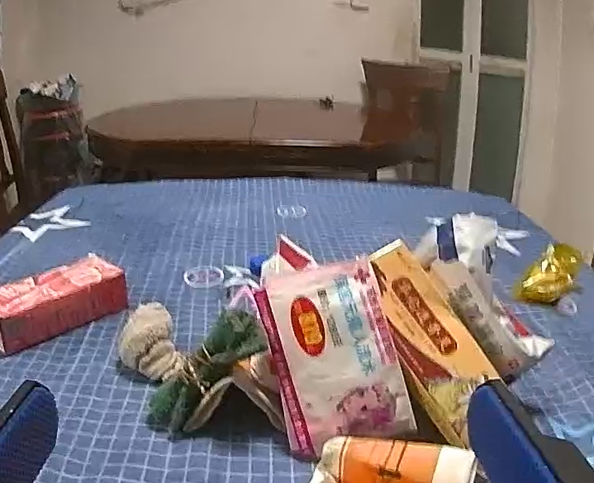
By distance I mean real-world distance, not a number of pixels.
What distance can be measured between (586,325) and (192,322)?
1.298 feet

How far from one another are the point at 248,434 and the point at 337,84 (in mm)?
2335

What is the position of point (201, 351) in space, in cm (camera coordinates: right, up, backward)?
(-6.0, -6.9, -31.1)

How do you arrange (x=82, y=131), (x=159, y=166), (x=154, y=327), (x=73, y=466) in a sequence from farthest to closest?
(x=82, y=131), (x=159, y=166), (x=154, y=327), (x=73, y=466)

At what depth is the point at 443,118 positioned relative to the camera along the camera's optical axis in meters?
2.59

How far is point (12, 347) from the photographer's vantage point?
0.37 meters

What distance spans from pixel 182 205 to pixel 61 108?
1734 mm

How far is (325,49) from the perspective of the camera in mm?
2389

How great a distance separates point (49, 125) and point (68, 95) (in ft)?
0.58

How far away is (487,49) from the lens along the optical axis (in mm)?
2512

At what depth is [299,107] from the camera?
207.9 cm

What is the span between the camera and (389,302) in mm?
324

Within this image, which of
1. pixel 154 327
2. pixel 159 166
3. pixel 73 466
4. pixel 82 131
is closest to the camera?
pixel 73 466

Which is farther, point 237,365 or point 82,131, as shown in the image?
point 82,131

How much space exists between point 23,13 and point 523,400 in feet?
8.71

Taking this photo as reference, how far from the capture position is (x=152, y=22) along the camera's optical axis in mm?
2247

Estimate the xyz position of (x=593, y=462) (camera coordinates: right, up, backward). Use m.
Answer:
(0.203, -0.148, -0.275)

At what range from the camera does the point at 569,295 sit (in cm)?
51.9

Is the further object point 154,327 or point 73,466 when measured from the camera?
point 154,327

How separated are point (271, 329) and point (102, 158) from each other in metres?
1.26

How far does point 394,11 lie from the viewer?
2.36 metres

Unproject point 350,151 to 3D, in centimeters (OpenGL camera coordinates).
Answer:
(14.1, 23.3, -130.4)

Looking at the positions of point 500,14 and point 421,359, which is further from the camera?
point 500,14
